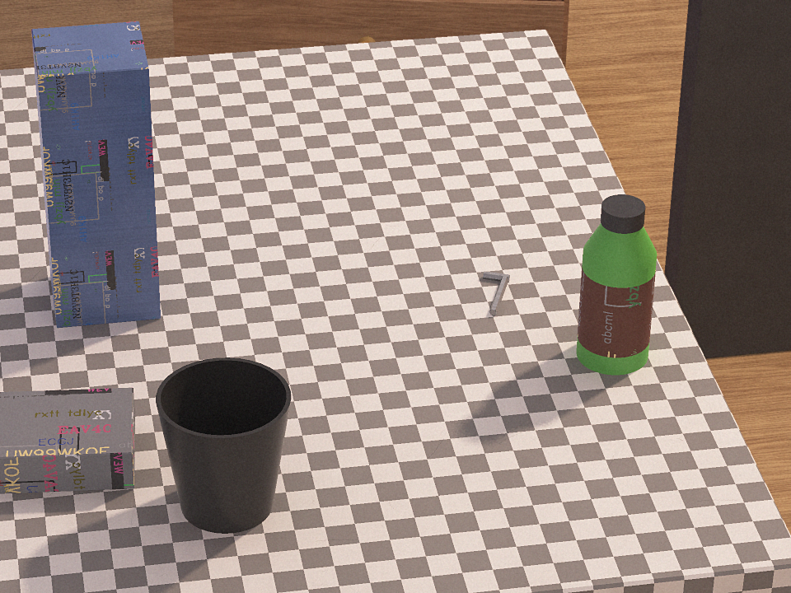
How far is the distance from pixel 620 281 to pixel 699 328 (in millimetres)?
1638

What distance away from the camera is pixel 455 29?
11.913ft

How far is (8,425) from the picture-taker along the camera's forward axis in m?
1.649

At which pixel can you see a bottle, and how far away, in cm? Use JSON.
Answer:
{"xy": [617, 290], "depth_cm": 171.6}

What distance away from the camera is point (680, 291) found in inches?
129.49

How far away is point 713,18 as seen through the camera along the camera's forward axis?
3065 millimetres

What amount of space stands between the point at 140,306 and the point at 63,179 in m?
0.122

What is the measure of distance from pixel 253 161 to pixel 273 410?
0.419 metres

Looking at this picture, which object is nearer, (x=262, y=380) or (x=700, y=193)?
(x=262, y=380)

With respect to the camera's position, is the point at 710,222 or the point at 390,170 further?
the point at 710,222

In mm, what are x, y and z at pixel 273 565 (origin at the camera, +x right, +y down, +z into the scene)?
(-77, 170, 1582)

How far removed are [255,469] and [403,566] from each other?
0.112 m

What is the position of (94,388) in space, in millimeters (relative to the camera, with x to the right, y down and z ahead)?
(-209, 64, 1735)

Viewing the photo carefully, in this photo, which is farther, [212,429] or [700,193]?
[700,193]

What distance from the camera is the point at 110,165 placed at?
172.7 cm

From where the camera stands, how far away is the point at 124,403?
1671mm

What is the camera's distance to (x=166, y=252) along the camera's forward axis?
6.164ft

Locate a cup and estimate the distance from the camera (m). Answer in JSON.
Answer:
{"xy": [224, 465], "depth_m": 1.565}

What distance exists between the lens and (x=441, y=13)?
361.8 cm
